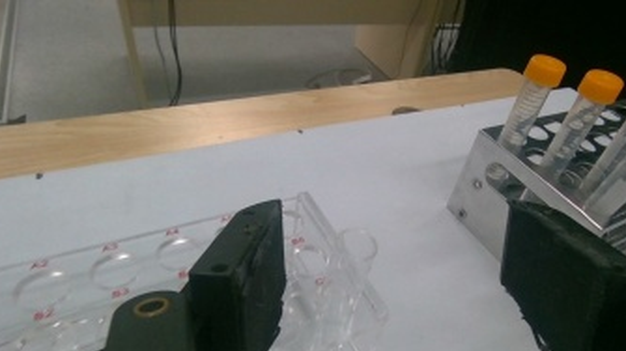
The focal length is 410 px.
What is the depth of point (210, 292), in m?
0.071
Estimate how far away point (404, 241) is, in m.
0.294
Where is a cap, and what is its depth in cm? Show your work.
Pixel: (544, 70)
Edge pixels: (529, 62), (562, 78)
Size in the image = sqrt((562 - 529)^2 + (78 - 62)^2) = 37 px
Physical size: about 2.2 cm
Distance from the camera = focal length * physical size / size in the image = 410 * 2.2 / 37 = 24.4 cm
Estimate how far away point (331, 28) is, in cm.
241.9
